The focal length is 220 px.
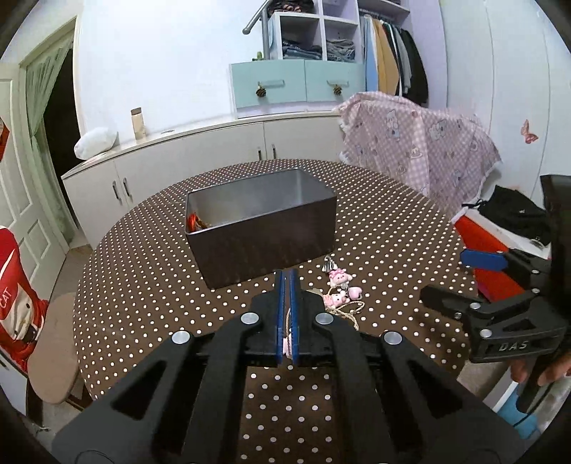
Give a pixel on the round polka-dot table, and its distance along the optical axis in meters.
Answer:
[143,286], 0.198 meters

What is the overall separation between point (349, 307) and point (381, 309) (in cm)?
2.9

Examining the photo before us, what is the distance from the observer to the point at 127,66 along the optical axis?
0.853 meters

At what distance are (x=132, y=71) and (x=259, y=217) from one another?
1514 mm

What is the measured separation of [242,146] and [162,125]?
673mm

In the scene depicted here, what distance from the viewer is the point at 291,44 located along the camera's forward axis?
85.6cm

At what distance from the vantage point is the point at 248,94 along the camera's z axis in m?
0.920

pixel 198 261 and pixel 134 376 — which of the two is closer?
pixel 134 376

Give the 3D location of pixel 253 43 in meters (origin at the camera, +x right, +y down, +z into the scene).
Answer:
(-0.207, -1.110, 1.044)

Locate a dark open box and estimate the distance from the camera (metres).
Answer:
(262, 236), 0.189 metres

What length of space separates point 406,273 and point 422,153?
67.0cm

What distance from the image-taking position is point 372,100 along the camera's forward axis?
0.911 m

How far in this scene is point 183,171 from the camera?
92.4 cm

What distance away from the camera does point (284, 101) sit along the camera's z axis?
0.993 metres

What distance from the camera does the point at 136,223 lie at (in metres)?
0.312

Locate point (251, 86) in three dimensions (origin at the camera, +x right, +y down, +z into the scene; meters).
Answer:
(-0.171, -0.638, 0.902)

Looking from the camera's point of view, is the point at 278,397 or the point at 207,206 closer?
the point at 278,397

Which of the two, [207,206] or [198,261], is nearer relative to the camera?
[198,261]

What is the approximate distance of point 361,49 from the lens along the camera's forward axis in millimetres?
922
